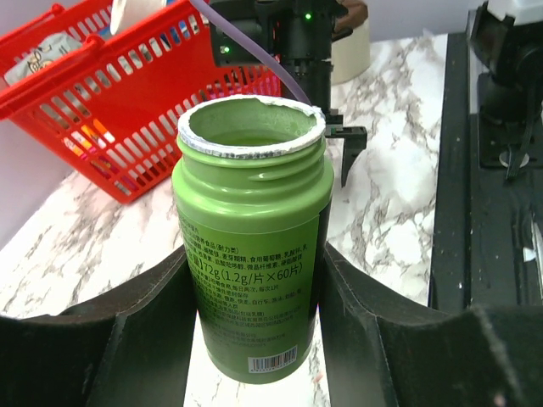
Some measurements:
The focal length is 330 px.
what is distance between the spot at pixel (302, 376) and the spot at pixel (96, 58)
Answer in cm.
43.3cm
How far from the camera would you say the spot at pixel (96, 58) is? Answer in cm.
40.1cm
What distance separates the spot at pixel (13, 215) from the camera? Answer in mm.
626mm
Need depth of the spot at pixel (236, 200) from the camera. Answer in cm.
8.5cm
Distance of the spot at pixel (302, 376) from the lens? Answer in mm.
327mm
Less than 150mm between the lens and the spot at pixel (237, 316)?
yes
